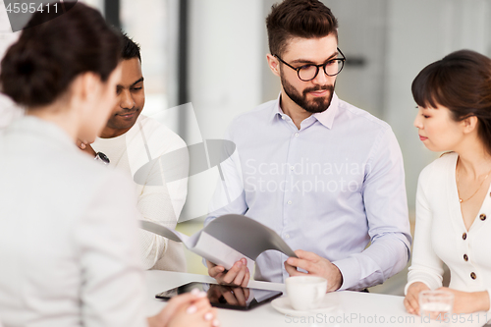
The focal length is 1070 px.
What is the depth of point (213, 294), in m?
2.49
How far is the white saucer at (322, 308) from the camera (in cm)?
237.7
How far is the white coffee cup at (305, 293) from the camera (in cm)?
232.5
